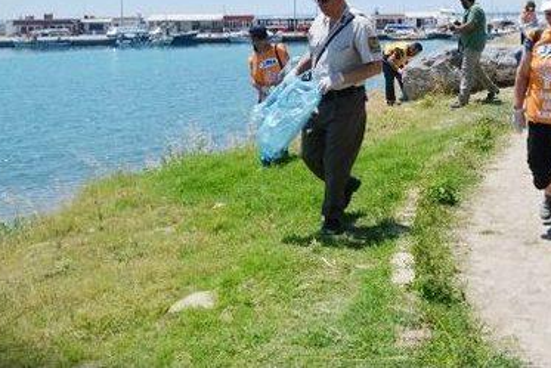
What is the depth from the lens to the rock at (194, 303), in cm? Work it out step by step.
Edges: (169, 306), (215, 301)
Actual span across the line of sight ≈ 32.0 cm
Span in pixels = √((215 − 169)² + (306 − 301)²) = 46 px
Focal length ≈ 870 px
Distance = focal length × actual span / span in pixels = 870 × 32.0 / 46 = 605.2 cm
